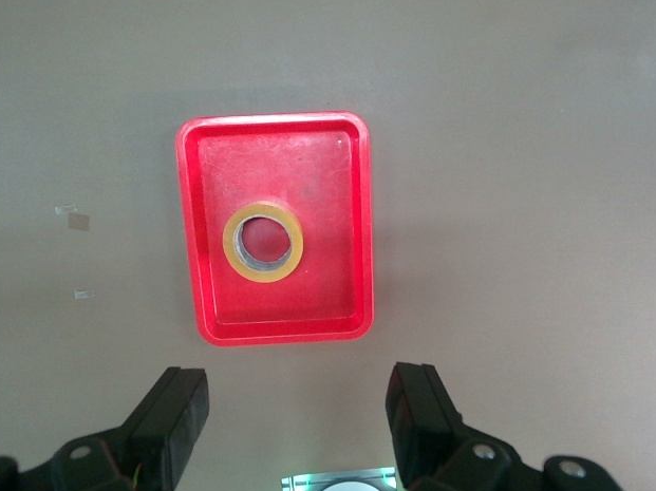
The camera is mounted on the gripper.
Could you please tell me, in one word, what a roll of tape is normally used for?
Sticking

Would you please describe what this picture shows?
A red tray holding a roll of yellowish tape sits on a plain grey surface, with two black gripper fingers at the bottom edge.

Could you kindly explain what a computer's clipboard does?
It temporarily holds copied or cut content so that it can be pasted elsewhere.

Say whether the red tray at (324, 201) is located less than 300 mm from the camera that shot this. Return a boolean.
False

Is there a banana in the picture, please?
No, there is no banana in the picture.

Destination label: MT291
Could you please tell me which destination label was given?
The destination label is MT291.

